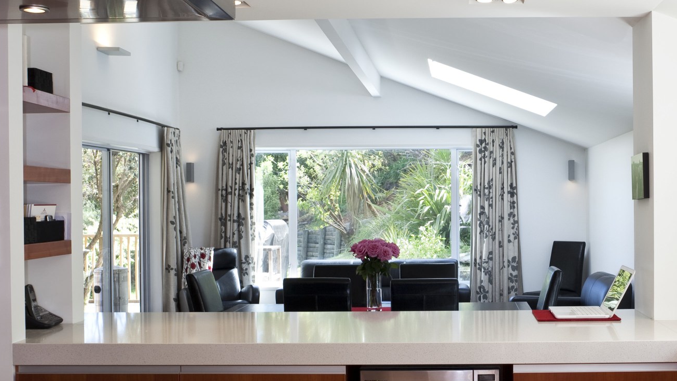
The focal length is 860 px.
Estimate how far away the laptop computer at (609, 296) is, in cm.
347.5
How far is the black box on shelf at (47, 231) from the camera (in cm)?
317.2
